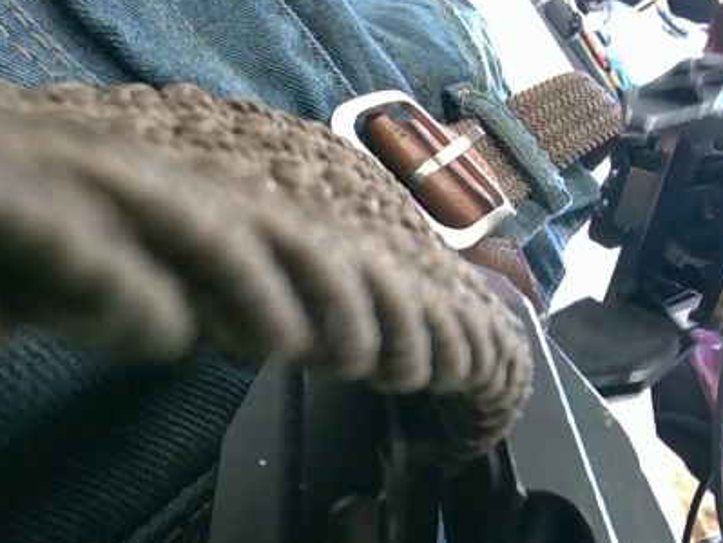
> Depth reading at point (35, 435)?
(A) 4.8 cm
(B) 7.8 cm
B
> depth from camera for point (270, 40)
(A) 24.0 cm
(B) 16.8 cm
B
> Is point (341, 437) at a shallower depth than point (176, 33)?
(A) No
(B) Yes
B
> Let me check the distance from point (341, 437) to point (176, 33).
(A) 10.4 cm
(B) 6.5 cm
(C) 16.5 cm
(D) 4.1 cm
A
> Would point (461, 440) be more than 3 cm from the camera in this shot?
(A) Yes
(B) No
A
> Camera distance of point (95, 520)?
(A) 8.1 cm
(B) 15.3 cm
A
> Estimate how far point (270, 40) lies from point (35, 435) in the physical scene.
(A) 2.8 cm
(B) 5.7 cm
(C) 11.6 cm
C
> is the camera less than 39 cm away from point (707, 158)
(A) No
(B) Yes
B
